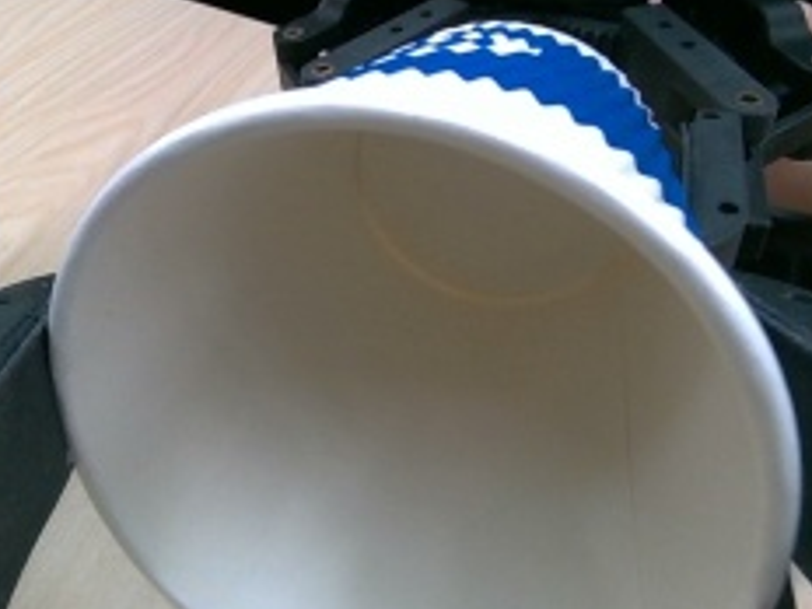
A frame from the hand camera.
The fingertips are 125 mm off the table.
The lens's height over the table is 195 mm.
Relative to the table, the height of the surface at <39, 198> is 0 mm.
